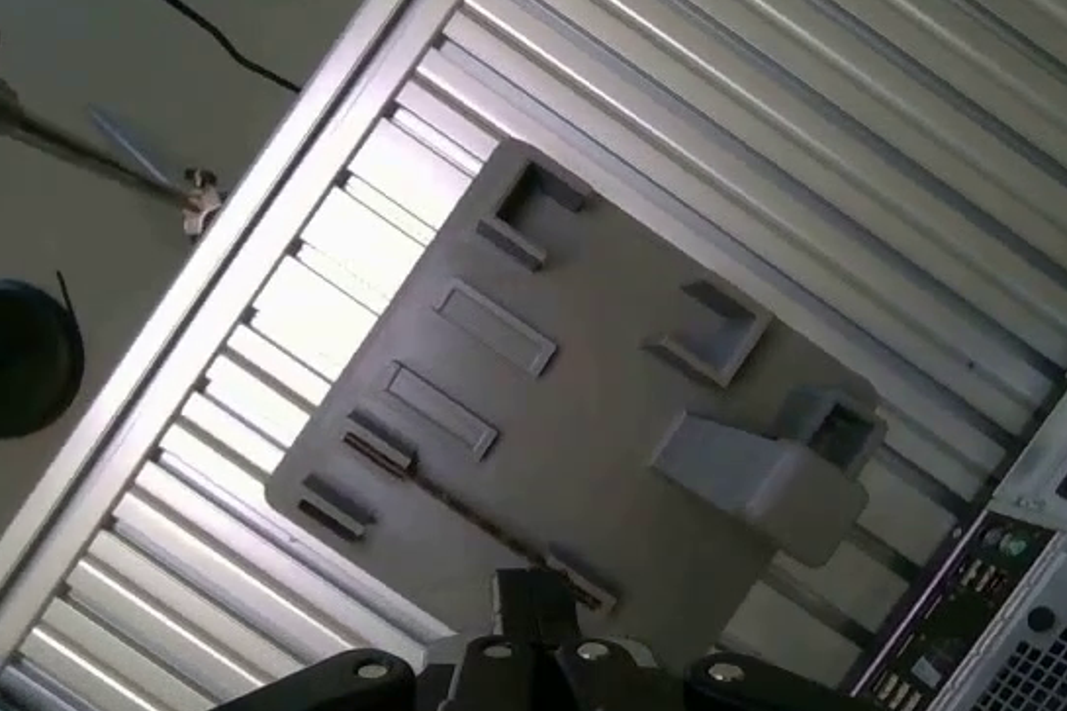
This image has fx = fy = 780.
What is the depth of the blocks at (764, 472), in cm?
23.5
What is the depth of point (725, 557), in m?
0.364
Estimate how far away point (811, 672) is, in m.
0.371
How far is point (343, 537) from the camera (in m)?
0.340
